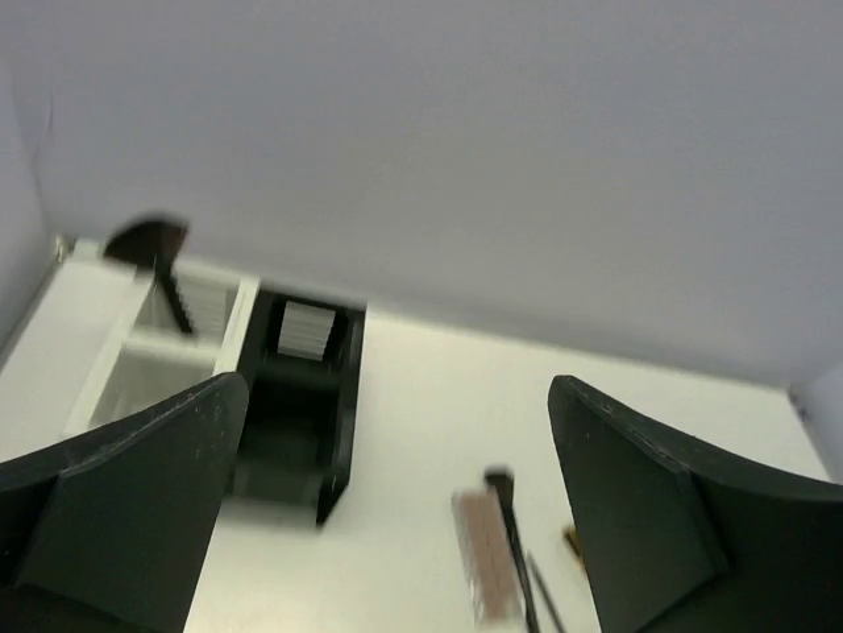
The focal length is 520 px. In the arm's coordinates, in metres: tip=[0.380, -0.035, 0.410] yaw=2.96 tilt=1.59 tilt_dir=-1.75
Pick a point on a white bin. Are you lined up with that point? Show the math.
White bin: at (132, 356)
Spot straight below the gripper: (265, 627)
Offset right in the picture ≈ -0.154 m
Offset up in the picture ≈ 0.173 m
Picture right, in the arm's axes = (cos(yaw), sin(yaw)) = (cos(2.96), sin(2.96)) = (-0.984, 0.181)
Picture up, in the arm's axes = (-sin(yaw), cos(yaw)) = (-0.181, -0.984)
Move = offset right × picture right + offset up × picture up = -0.154 × (-0.984, 0.181) + 0.173 × (-0.181, -0.984) = (0.120, -0.198) m
Goal = tip + move = (0.380, -0.035) + (0.120, -0.198) = (0.500, -0.233) m
Distance to move = √(0.120² + (-0.198)²) = 0.232 m
Lined up (within 0.02 m)? 0.232 ≥ 0.02, so no
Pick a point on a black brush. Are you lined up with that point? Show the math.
Black brush: at (165, 257)
Spot straight below the gripper: (265, 627)
Offset right in the picture ≈ -0.151 m
Offset up in the picture ≈ 0.256 m
Picture right, in the arm's axes = (cos(yaw), sin(yaw)) = (cos(2.96), sin(2.96)) = (-0.984, 0.181)
Picture up, in the arm's axes = (-sin(yaw), cos(yaw)) = (-0.181, -0.984)
Move = offset right × picture right + offset up × picture up = -0.151 × (-0.984, 0.181) + 0.256 × (-0.181, -0.984) = (0.102, -0.279) m
Goal = tip + move = (0.380, -0.035) + (0.102, -0.279) = (0.482, -0.314) m
Distance to move = √(0.102² + (-0.279)²) = 0.297 m
Lined up (within 0.02 m)? 0.297 ≥ 0.02, so no
